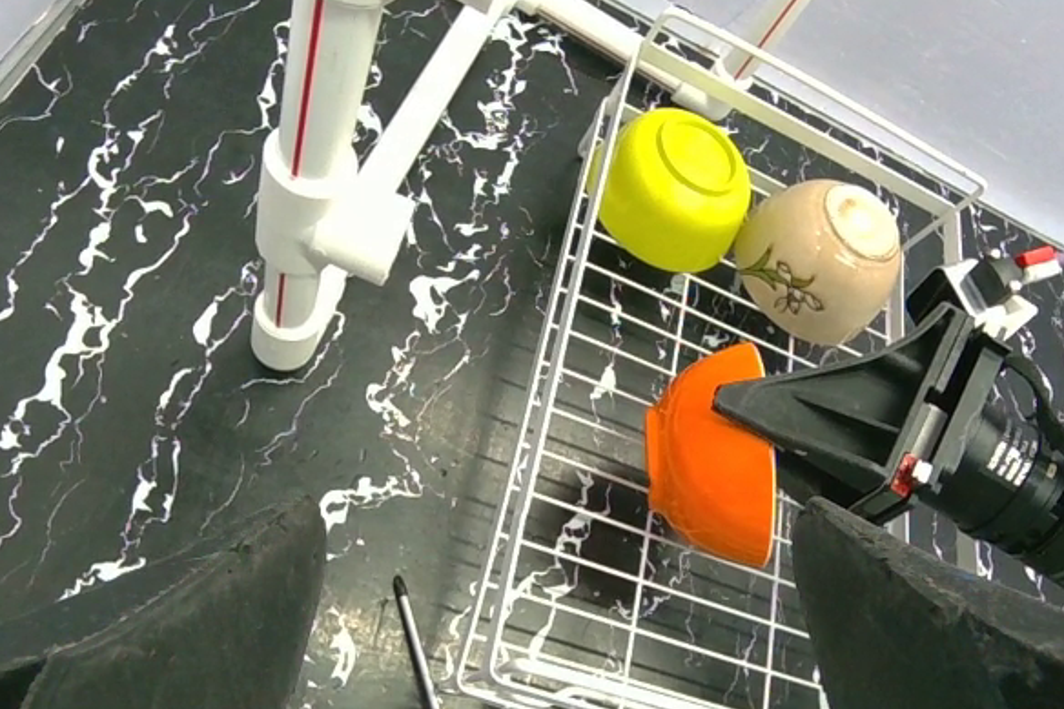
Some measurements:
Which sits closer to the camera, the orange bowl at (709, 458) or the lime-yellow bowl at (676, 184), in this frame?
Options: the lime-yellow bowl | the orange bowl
the orange bowl
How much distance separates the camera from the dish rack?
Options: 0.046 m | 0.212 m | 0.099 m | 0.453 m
0.453 m
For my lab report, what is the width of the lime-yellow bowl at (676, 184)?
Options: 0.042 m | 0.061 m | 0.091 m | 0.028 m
0.091 m
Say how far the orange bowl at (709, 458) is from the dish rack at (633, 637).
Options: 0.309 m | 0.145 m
0.145 m
